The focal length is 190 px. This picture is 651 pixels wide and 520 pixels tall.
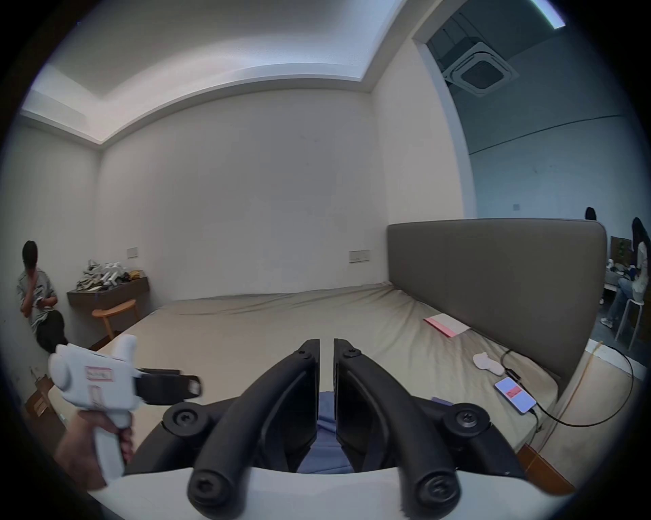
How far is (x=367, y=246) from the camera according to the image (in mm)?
1581

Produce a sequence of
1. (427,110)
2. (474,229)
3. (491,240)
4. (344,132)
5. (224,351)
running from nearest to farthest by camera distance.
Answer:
(491,240) → (474,229) → (224,351) → (427,110) → (344,132)

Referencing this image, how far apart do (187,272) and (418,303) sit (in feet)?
5.90

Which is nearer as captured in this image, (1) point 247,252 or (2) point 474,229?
(2) point 474,229

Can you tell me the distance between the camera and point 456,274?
80.0cm

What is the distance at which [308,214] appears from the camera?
1.48 metres

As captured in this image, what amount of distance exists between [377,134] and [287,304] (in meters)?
1.64

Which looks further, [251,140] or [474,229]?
[251,140]

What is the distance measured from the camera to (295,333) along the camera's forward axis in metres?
0.89

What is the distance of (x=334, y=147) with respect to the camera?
143.7cm

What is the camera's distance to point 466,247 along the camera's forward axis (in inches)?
28.40

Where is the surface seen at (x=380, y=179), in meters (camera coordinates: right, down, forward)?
(0.476, -0.700, 1.523)

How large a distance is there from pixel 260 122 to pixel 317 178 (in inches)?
28.99

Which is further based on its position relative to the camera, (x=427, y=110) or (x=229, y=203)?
(x=229, y=203)

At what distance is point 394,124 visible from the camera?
1198 millimetres

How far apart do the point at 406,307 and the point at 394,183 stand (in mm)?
955

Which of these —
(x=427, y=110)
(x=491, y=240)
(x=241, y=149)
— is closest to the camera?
(x=491, y=240)

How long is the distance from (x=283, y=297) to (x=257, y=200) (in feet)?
2.56

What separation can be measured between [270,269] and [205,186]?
2.942ft

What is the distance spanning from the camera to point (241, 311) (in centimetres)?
116.9

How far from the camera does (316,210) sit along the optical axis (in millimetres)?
1484

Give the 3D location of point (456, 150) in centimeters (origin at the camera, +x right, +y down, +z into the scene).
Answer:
(67.0, -56.0, 72.8)

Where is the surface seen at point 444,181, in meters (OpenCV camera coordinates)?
(0.643, -0.425, 0.860)
